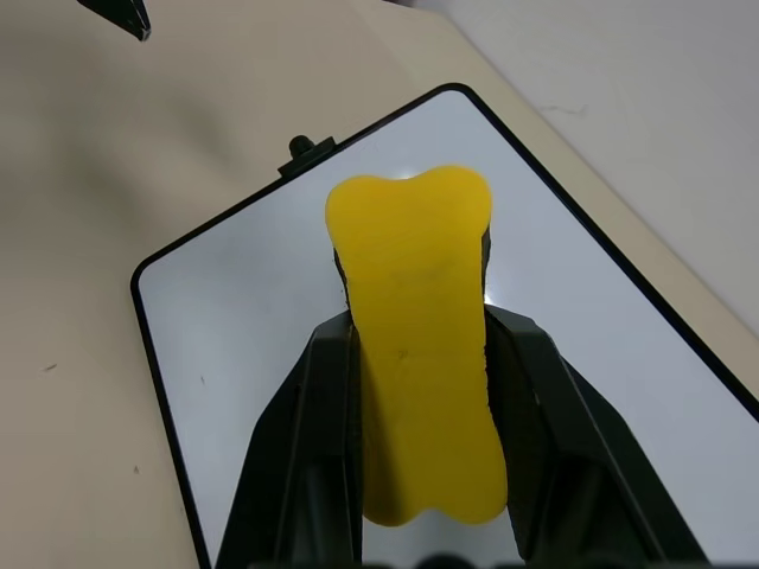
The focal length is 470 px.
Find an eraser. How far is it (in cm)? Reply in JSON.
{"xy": [416, 344], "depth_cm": 8.4}
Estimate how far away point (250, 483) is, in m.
0.061
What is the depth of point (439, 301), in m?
0.084
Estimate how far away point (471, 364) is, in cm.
8.3
